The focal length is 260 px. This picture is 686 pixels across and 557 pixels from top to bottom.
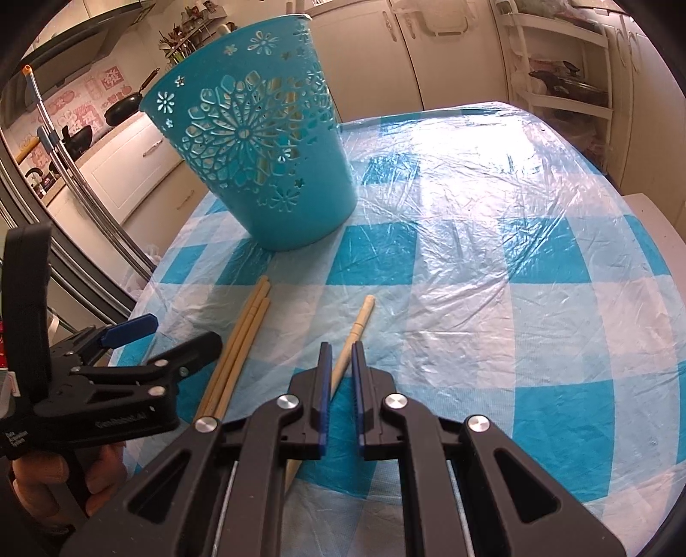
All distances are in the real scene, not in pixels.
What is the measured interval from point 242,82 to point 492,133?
25.1cm

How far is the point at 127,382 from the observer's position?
0.09 m

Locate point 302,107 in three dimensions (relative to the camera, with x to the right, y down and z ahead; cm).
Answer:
(-2.4, -10.6, 12.8)

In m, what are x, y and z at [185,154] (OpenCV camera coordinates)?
(-0.103, -0.087, 0.134)

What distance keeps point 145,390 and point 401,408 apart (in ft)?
0.34

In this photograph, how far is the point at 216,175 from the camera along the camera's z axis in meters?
0.14

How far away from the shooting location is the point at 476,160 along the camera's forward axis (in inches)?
7.76

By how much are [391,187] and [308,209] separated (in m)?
0.08

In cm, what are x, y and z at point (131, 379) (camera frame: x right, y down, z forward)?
(-10.1, 4.4, 9.0)

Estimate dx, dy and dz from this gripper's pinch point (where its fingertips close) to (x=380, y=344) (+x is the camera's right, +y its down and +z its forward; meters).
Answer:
(0.018, -0.008, 0.001)

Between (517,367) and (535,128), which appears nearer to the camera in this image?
(517,367)

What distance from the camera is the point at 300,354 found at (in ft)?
0.47

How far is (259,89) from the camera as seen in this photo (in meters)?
0.11

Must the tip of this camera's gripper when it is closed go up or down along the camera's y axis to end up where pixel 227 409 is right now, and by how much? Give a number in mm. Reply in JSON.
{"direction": "down", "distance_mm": 36}

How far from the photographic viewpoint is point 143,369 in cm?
9.7

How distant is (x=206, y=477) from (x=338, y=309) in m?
0.12

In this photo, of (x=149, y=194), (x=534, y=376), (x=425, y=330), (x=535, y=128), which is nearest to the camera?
(x=534, y=376)

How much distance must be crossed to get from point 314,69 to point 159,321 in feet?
0.83

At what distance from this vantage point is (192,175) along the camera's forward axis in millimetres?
1116

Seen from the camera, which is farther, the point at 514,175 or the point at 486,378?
the point at 514,175

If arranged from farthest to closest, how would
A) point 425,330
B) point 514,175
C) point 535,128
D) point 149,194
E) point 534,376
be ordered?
point 149,194 → point 535,128 → point 514,175 → point 425,330 → point 534,376

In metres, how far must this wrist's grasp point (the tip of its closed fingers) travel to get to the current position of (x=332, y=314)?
0.03

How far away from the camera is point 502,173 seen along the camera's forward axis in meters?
0.18

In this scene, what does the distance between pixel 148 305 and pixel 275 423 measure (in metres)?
0.26

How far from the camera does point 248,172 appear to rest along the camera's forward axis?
0.470ft

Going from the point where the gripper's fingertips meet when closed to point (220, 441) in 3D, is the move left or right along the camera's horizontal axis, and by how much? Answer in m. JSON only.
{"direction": "left", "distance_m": 0.038}
